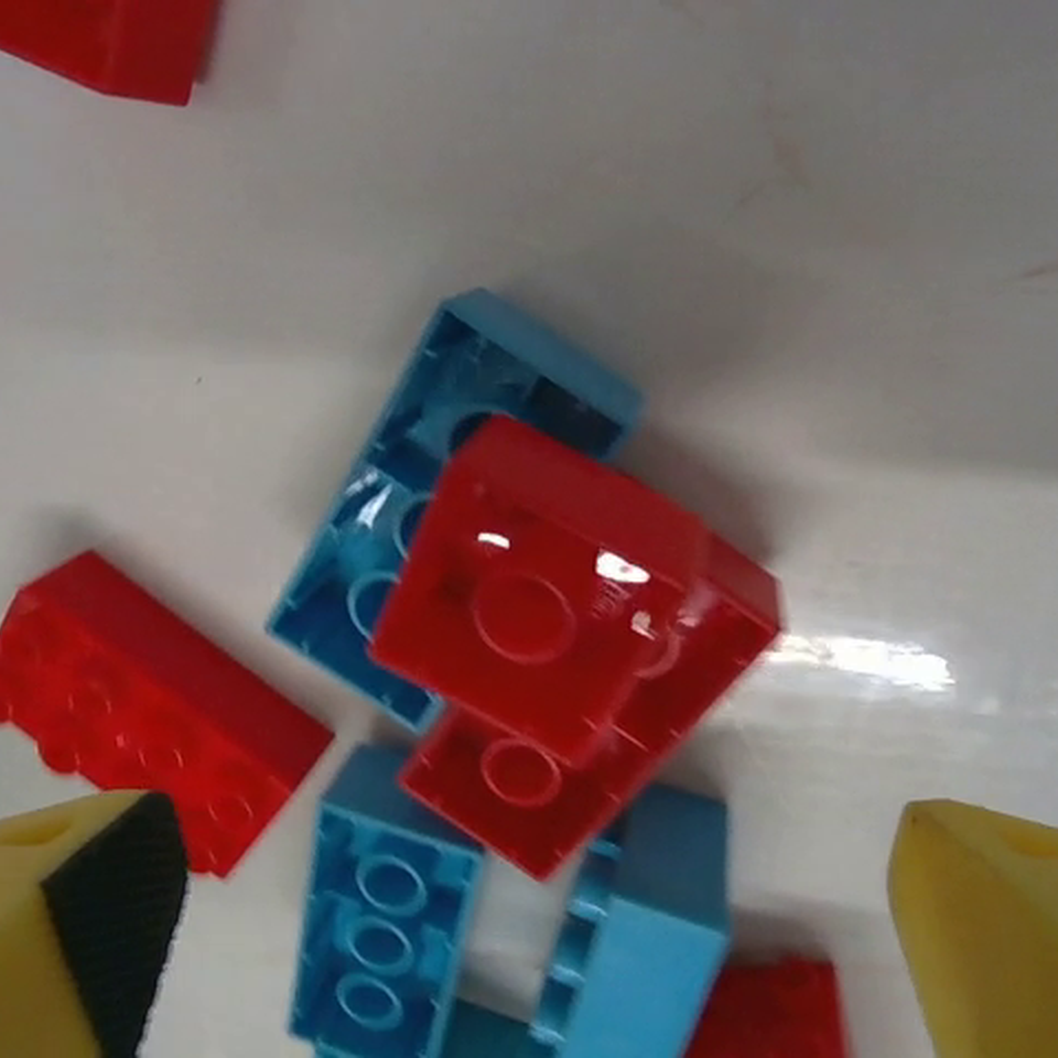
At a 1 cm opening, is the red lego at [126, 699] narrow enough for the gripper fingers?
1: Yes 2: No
2
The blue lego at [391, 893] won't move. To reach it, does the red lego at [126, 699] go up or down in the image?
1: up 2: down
2
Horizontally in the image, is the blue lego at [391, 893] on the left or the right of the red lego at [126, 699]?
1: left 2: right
2
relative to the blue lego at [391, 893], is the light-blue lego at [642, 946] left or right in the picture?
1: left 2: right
2
